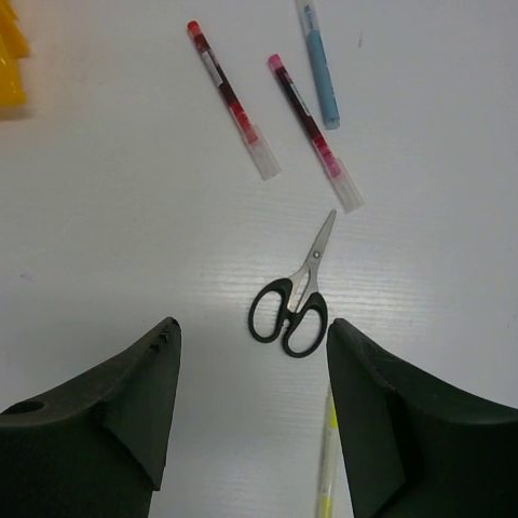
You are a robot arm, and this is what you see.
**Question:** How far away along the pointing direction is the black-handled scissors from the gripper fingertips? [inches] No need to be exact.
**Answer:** 4 inches.

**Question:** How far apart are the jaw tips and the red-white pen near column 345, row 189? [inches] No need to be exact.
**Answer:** The fingertips are 8 inches from the red-white pen near column 345, row 189.

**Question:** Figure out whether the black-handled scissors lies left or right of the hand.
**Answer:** Right.

